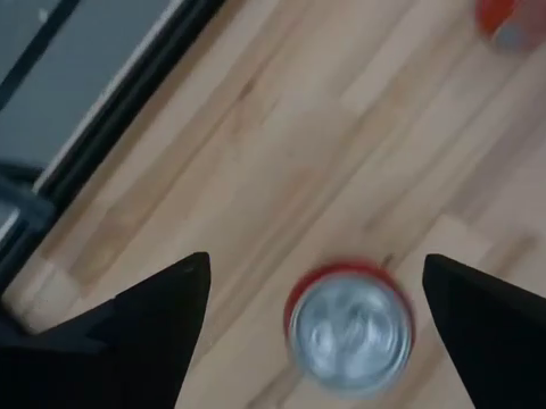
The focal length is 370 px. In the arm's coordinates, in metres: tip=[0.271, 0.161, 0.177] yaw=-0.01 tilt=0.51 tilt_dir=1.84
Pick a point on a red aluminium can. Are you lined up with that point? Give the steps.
Red aluminium can: pixel (348, 318)
Going straight down, the gripper lands at: (330, 267)
Error right in the picture ≈ 0.008 m
Error up in the picture ≈ -0.023 m
Picture right, in the arm's axes = (cos(yaw), sin(yaw)) = (cos(-0.01), sin(-0.01)) = (1.000, -0.010)
Picture up, in the arm's axes = (-sin(yaw), cos(yaw)) = (0.010, 1.000)
Move = error right * picture right + error up * picture up = 0.008 * (1.000, -0.010) + (-0.023) * (0.010, 1.000) = (0.008, -0.023) m
New position = tip + move = (0.271, 0.161) + (0.008, -0.023) = (0.279, 0.138) m
Distance to move = sqrt(0.008^2 + (-0.023)^2) = 0.024 m
Lined up (within 0.02 m)? 0.024 >= 0.02, so no
